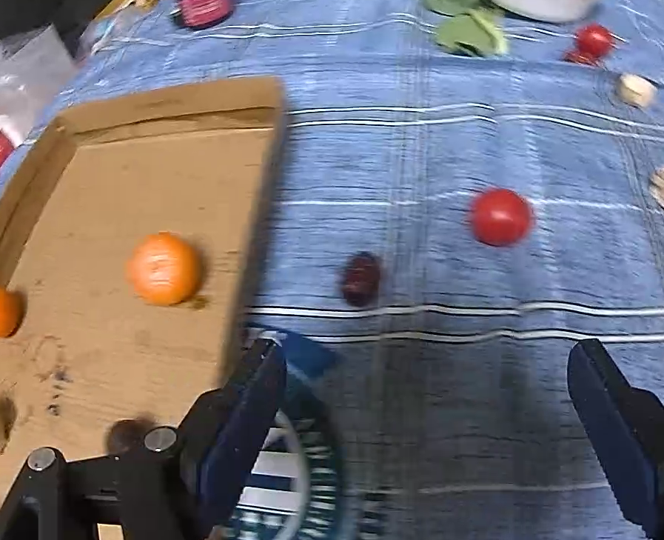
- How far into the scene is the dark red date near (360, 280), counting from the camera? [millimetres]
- About 213 millimetres
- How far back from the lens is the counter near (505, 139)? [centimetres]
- About 26.4 centimetres
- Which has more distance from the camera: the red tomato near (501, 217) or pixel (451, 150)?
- Pixel (451, 150)
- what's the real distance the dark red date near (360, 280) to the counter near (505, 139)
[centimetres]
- About 13.8 centimetres
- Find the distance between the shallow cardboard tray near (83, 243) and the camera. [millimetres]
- About 270 millimetres
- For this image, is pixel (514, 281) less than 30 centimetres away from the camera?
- Yes
